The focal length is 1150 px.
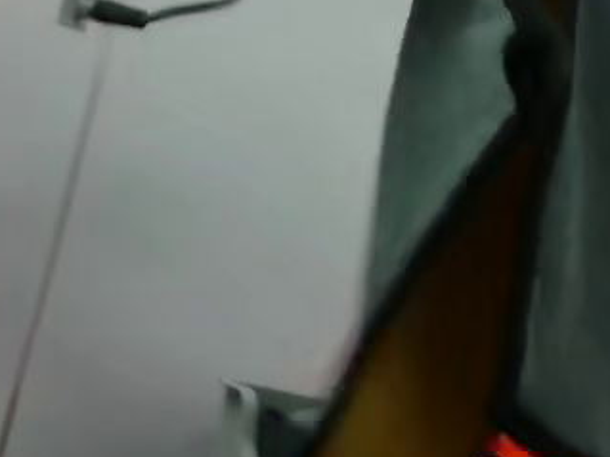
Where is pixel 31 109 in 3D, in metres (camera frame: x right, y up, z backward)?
(-0.169, 0.074, -0.725)

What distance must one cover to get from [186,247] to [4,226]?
0.116 metres

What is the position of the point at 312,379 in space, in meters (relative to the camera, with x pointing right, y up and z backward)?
(0.005, -0.105, -0.811)

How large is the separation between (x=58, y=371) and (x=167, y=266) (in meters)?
0.094

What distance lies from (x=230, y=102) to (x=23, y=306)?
18.7 cm

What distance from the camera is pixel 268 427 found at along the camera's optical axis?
0.652m

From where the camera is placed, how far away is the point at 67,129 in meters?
0.735

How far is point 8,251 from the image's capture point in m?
0.724

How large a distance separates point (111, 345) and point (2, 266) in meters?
0.085

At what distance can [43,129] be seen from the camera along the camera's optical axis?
729mm

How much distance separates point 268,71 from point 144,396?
23.1 cm

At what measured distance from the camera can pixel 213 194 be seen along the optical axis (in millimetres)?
775

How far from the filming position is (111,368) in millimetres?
753

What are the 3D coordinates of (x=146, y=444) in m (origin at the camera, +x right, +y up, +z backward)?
(-0.102, -0.140, -0.764)

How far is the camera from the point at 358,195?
82.0 cm

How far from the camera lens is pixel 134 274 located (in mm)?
756

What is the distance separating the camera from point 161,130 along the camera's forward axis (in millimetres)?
759

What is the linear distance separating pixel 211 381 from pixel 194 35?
23.0 cm
